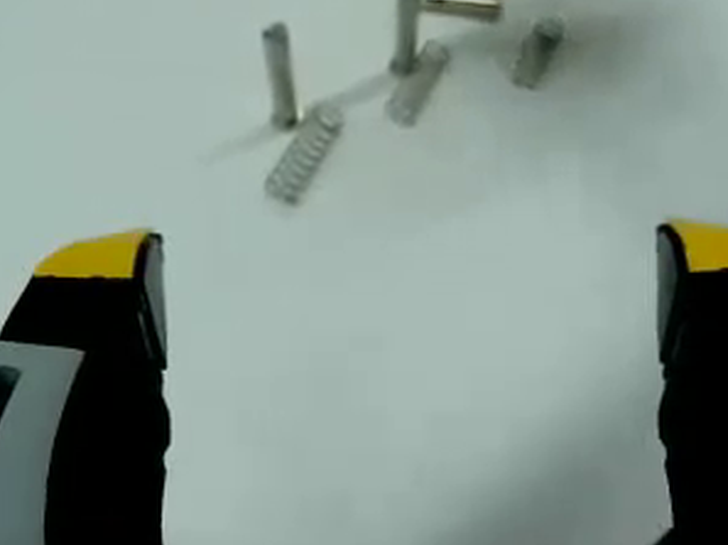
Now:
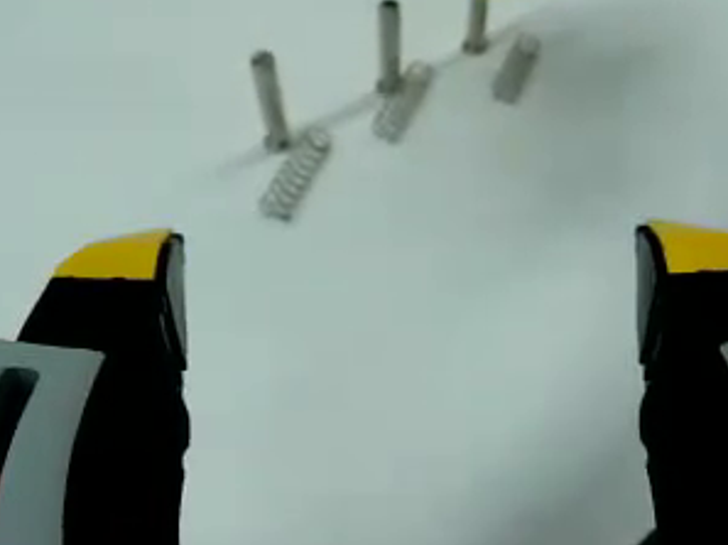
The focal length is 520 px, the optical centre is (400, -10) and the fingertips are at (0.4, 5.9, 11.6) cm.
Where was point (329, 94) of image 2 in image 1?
[342, 72]
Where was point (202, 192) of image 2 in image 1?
[204, 172]
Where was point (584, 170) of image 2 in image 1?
[600, 164]
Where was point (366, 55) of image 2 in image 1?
[383, 32]
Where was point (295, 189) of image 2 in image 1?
[303, 171]
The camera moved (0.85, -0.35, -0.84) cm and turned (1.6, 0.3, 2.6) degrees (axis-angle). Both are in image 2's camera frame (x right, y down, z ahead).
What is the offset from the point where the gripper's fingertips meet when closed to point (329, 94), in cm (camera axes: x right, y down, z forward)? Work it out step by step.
Match in image 1: (342, 72)
Lens distortion: too large to triangulate
Depth ≈ 29.5 cm
Right of the camera = (x − centre x) × depth ÷ focal length = (329 − 400) × 29.5 ÷ 520 = -4.0 cm
Down from the camera = (y − centre y) × depth ÷ focal length = (94 − (-10)) × 29.5 ÷ 520 = 5.9 cm
From the fingertips = (right, down, depth) − fingertips = (-4.0, 5.9, 29.5) − (0.4, 5.9, 11.6) = (-4.4, 0.0, 17.9) cm
Would closing now pinch that exact spot? no
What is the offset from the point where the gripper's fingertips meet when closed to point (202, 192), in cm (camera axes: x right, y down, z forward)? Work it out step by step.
Match in image 1: (204, 172)
Lens distortion: too large to triangulate
Depth ≈ 23.2 cm
Right of the camera ≈ -9.9 cm
Down from the camera ≈ 10.1 cm
From the fingertips = (right, down, depth) − fingertips = (-9.9, 10.1, 23.2) − (0.4, 5.9, 11.6) = (-10.3, 4.2, 11.6) cm
Would closing now pinch that exact spot? no
